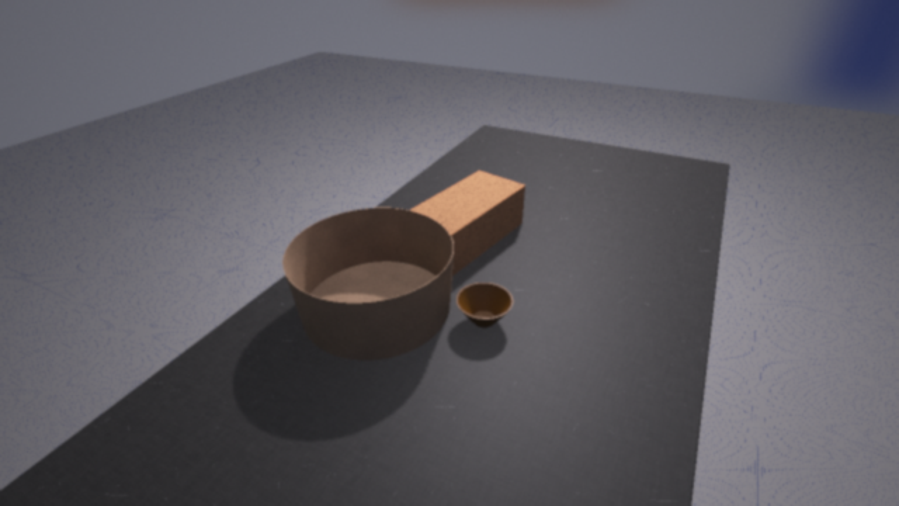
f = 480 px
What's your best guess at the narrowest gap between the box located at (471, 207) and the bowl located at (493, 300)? about 3 in
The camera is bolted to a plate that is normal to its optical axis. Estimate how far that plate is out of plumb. about 34°
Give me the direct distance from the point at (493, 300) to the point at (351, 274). about 10 in
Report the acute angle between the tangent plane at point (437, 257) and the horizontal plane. about 86°
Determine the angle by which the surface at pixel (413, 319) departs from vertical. about 4°
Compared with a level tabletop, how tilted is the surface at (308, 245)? about 87°
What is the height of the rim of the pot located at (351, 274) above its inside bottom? about 4 in
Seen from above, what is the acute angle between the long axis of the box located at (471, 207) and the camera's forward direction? about 40°
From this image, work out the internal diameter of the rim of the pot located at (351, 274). about 10 in
